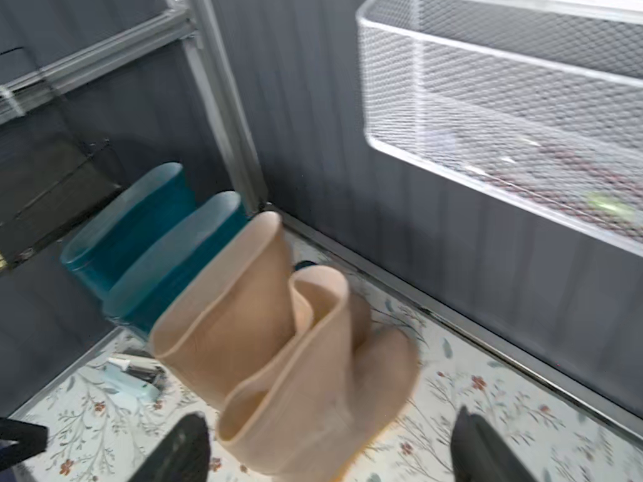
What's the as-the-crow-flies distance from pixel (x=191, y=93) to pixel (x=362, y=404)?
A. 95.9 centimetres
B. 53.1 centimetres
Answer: B
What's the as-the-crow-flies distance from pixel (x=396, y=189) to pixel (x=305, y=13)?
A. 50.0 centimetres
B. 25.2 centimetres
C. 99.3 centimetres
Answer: B
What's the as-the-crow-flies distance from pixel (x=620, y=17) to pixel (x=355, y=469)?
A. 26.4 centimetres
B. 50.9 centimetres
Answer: B
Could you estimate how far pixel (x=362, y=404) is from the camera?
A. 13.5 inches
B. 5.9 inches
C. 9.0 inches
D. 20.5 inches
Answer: D
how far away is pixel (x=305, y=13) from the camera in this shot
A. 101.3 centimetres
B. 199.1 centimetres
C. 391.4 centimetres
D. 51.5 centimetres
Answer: D
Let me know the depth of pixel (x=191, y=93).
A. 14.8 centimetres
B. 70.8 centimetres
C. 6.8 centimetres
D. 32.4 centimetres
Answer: B
